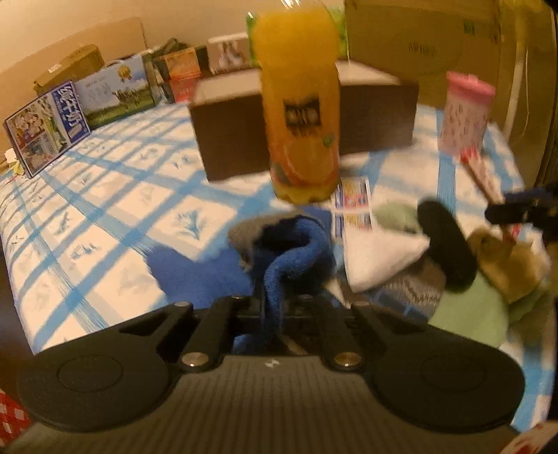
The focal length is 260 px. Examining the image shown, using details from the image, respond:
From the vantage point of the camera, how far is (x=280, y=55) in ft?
0.67

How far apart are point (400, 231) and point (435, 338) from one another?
0.485 feet

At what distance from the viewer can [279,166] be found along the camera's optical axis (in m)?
0.29

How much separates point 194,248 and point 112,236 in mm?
134

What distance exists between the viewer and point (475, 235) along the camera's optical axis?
7.83 inches

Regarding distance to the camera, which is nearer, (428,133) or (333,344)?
(333,344)

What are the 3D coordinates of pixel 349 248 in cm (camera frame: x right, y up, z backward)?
(6.5, -2.2, -20.9)

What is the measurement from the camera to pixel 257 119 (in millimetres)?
310

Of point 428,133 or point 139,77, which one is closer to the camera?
point 428,133

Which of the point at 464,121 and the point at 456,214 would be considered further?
the point at 464,121

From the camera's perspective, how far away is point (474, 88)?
266mm

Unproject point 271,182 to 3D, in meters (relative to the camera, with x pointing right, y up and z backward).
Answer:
(0.000, 0.049, -0.327)

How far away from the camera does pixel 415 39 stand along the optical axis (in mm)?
429

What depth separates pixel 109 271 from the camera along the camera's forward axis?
0.26 meters

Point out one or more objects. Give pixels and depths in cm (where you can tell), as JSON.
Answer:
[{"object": "grey cloth", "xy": [244, 231]}, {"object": "green cloth", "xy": [471, 314], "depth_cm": 15.6}, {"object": "blue towel", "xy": [279, 265]}, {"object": "white cloth", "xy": [380, 258], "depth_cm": 18.0}]

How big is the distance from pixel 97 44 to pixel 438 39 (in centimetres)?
180.8

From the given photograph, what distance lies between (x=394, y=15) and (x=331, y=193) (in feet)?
1.67

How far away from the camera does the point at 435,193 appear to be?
29.8 cm
